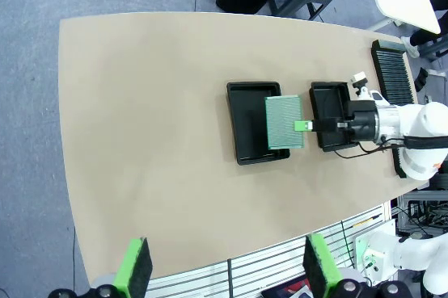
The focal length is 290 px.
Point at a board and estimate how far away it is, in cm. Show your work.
Position in the image: (284, 122)
Edge pixels: (282, 96), (286, 149)
Apparent size = √((286 − 282)² + (149 − 96)²) = 53 px
Physical size ≈ 11.7 cm
Depth = focal length × physical size ÷ apparent size = 290 × 11.7 ÷ 53 = 64.0 cm
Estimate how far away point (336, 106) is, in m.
0.80
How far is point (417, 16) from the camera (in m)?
1.09
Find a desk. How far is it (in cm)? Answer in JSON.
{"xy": [146, 117], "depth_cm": 59.8}
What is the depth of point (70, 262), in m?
1.24
